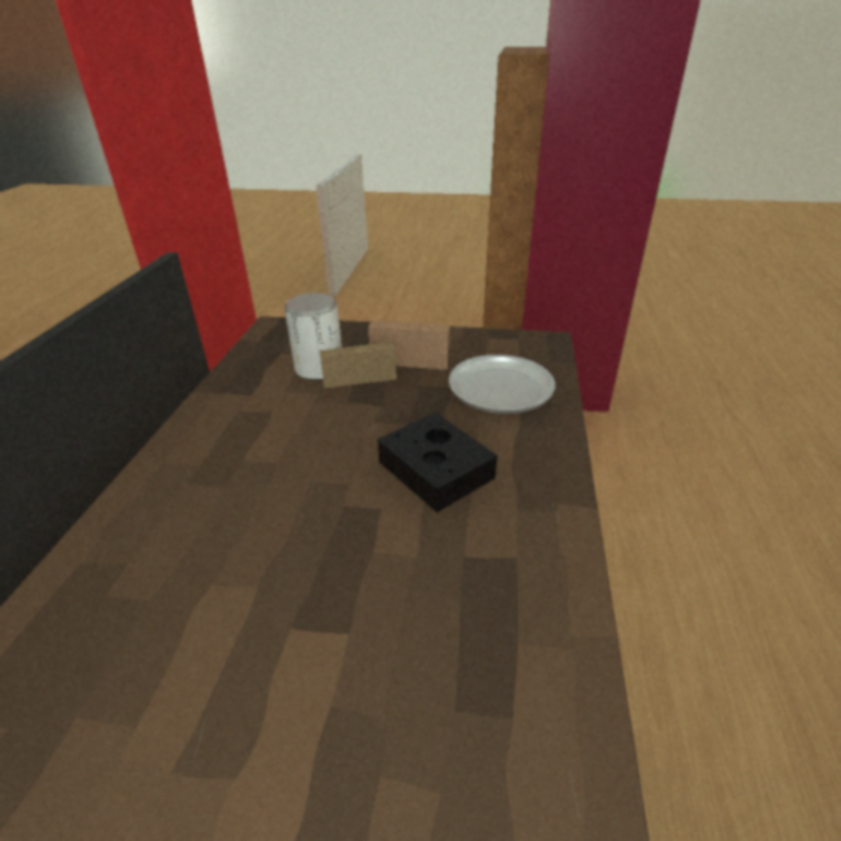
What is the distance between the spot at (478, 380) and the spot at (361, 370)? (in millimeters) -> approximately 171 millimetres
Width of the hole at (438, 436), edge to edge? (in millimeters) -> approximately 30 millimetres
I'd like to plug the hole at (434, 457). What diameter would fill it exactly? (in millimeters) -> approximately 26 millimetres
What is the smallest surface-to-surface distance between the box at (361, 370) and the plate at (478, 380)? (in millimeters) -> approximately 81 millimetres
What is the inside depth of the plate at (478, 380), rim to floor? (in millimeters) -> approximately 14 millimetres
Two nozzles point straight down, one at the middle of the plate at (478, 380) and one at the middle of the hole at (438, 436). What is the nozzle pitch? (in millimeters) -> approximately 178 millimetres
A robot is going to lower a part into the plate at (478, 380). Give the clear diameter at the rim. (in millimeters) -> approximately 143 millimetres
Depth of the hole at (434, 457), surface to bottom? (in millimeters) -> approximately 7 millimetres
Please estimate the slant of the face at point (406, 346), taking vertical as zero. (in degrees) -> approximately 0°
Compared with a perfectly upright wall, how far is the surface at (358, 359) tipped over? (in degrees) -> approximately 1°
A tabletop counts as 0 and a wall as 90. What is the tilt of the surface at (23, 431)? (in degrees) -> approximately 90°
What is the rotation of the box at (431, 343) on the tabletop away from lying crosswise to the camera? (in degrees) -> approximately 10°
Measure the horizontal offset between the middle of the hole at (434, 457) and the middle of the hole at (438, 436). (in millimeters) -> approximately 40 millimetres
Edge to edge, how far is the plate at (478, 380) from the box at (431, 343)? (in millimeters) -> approximately 22 millimetres
